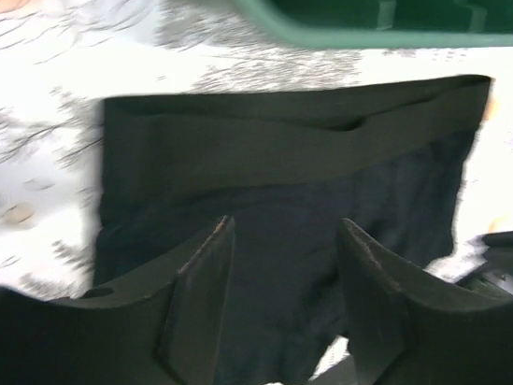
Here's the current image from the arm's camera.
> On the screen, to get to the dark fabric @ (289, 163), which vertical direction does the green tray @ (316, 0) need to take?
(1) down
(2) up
1
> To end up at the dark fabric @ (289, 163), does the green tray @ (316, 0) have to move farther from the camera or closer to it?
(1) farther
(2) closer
1
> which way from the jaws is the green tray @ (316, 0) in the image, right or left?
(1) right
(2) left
1
